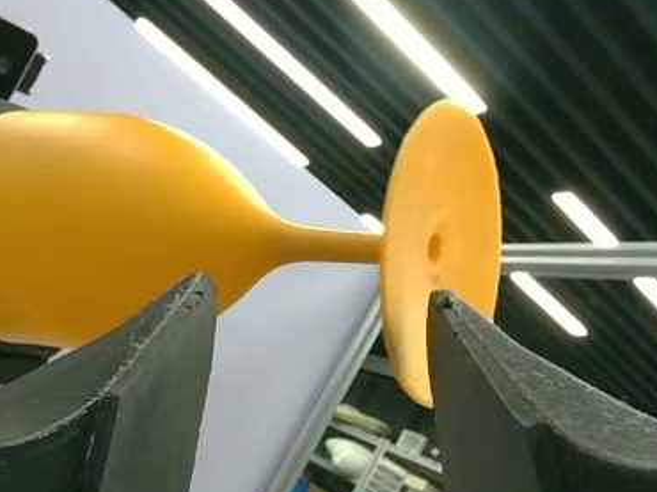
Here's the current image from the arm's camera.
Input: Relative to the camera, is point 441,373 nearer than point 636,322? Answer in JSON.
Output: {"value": true}
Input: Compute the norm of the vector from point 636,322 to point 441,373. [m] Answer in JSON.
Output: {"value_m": 3.69}
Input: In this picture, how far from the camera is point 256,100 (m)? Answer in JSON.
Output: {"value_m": 3.52}
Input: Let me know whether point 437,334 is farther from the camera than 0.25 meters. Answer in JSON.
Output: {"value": false}
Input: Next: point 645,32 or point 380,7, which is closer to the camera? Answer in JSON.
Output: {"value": "point 645,32"}
